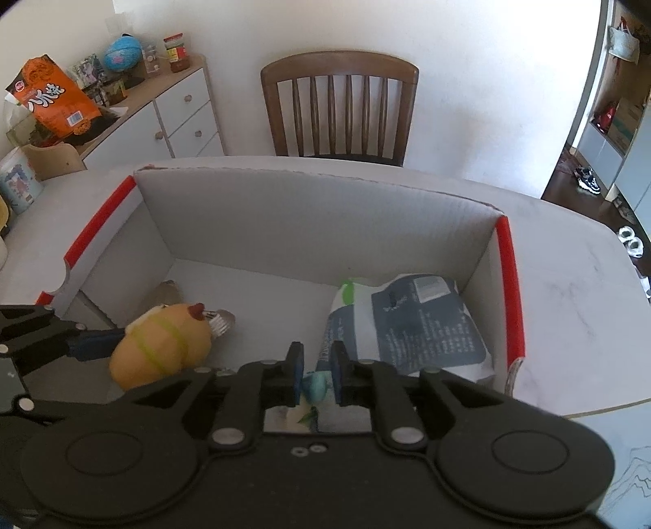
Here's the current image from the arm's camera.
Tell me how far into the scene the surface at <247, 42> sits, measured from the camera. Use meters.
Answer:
roughly 0.721 m
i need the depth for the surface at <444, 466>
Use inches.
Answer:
roughly 1.8 in
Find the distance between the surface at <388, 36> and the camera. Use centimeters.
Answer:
roughly 65.2 cm
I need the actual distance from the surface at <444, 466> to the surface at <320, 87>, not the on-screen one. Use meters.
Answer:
roughly 0.966 m
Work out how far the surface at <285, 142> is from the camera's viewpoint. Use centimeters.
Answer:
roughly 89.4 cm
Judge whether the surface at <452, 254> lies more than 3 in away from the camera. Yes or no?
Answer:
yes
